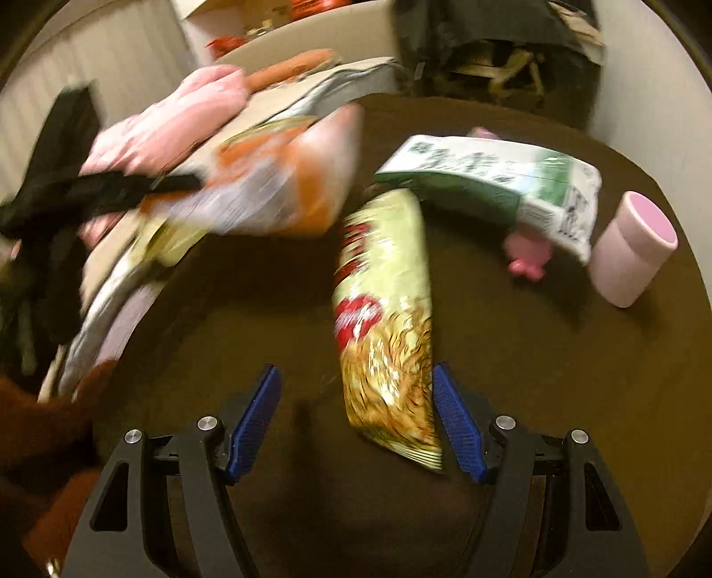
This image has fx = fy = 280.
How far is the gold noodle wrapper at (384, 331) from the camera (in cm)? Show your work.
Real size ≈ 4.3 cm
Endpoints: (335, 335), (430, 328)
Size in pixels = √((430 - 335)² + (335 - 328)²) = 95 px
Distance from the camera = focal length · real size / size in pixels = 280 · 4.3 / 95 = 12.7 cm
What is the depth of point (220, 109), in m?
0.550
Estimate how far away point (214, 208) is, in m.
0.125
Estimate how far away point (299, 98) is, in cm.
53.2
